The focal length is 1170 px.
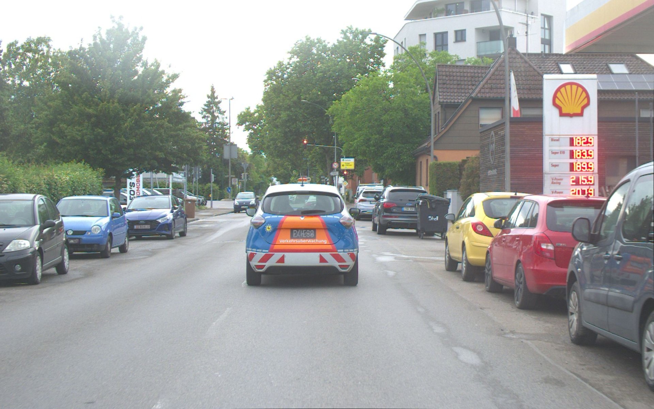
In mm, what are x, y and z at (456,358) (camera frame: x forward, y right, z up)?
(10662, 1201, -1436)

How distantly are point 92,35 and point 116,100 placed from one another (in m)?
4.23

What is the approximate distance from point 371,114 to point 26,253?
177ft

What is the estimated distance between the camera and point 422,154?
70.6 metres

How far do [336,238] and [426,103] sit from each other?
2142 inches

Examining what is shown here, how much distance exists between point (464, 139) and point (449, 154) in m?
1.11

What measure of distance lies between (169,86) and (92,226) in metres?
25.2

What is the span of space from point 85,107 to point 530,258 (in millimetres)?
37537

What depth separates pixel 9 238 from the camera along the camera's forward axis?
19.0 m

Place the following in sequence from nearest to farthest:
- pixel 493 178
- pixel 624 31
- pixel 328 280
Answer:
1. pixel 328 280
2. pixel 624 31
3. pixel 493 178

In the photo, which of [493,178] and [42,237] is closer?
[42,237]

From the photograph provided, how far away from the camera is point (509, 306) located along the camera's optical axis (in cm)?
1521

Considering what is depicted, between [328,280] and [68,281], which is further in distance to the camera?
[68,281]

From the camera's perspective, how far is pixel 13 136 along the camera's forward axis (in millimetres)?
38880

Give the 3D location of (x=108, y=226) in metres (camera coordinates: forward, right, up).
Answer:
(26.98, -5.01, -0.60)

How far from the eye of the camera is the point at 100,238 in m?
26.7

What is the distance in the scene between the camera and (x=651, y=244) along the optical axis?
8.87 m

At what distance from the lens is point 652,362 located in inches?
343

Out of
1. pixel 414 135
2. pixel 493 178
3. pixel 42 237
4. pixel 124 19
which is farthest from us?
pixel 414 135

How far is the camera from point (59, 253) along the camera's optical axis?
20248 millimetres

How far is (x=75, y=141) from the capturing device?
164 feet

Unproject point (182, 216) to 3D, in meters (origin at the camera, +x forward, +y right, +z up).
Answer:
(37.68, -4.59, -0.53)

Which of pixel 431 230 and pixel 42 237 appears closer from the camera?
pixel 42 237
